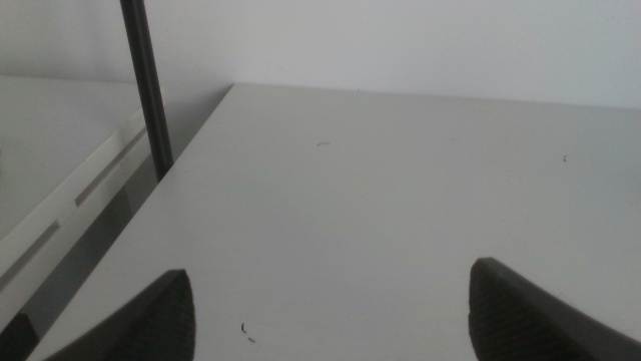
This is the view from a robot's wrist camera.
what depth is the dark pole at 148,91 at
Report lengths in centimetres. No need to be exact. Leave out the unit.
40

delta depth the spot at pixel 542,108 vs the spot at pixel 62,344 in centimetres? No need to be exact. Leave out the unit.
33

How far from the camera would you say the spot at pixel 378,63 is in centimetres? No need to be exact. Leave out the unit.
61

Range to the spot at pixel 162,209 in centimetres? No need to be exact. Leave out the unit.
40

